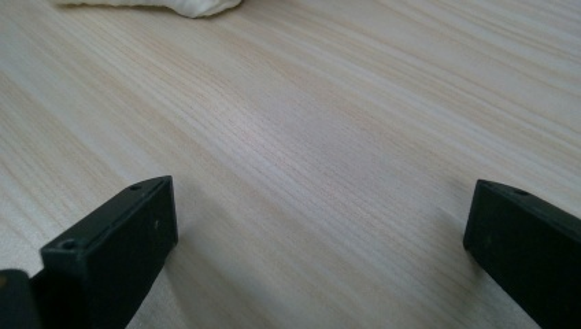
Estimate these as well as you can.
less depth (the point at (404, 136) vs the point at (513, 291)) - The point at (513, 291).
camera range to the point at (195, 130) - 116 mm.
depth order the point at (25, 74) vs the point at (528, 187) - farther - The point at (25, 74).
